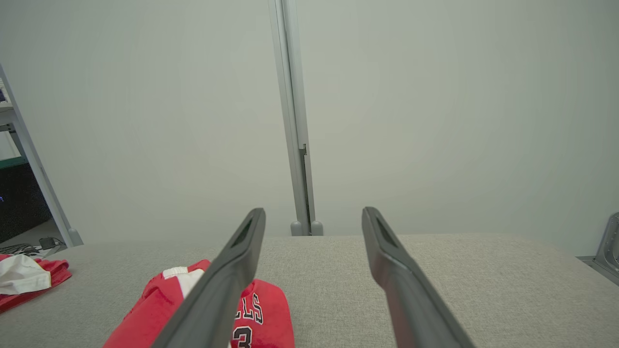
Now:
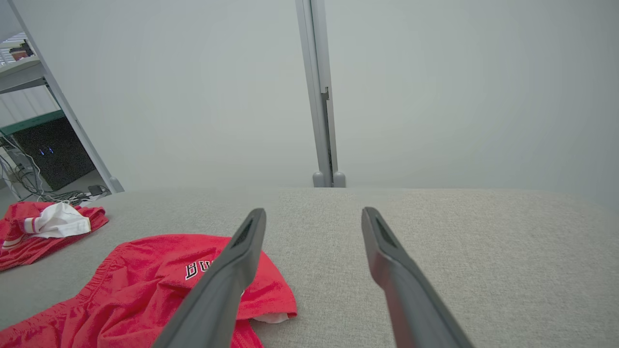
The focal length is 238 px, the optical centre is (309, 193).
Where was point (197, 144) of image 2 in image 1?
[172, 194]
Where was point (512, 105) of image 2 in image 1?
[464, 160]
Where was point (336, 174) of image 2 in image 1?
[314, 223]
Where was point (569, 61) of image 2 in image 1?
[505, 125]
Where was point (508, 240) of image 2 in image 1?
[481, 279]
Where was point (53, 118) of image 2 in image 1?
[10, 165]
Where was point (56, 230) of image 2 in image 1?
[10, 286]
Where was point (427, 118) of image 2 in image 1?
[394, 171]
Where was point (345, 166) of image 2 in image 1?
[322, 214]
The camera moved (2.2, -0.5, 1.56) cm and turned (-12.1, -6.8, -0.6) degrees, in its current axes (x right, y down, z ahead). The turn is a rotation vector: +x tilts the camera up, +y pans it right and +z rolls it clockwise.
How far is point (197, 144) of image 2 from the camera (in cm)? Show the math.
In image 1: (172, 194)
Lens distortion: small
With the camera's turn undone = (172, 194) rotated by (12.1, 6.8, 0.6) degrees = (205, 143)
Shift in x = 205 - 197 = 8 px, too small to triangulate
Depth ~ 86.1 cm
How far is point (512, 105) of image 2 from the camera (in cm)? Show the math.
In image 1: (464, 160)
Lens distortion: small
With the camera's turn undone = (464, 160) rotated by (12.1, 6.8, 0.6) degrees = (519, 103)
Shift in x = 519 - 512 = 7 px, too small to triangulate
Depth ~ 57.1 cm
